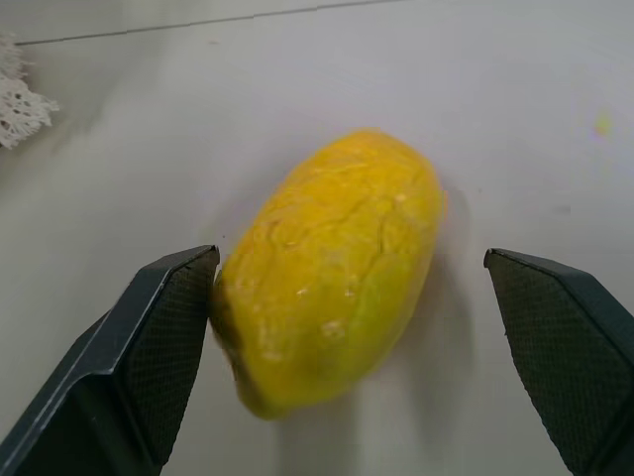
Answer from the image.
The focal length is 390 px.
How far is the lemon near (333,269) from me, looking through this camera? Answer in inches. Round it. 3 inches
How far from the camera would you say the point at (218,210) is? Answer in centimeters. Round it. 14 centimeters
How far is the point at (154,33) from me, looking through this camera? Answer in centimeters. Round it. 21 centimeters
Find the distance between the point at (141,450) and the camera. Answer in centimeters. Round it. 6 centimeters
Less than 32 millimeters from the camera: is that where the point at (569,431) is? no
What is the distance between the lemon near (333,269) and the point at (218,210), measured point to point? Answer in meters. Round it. 0.08 meters
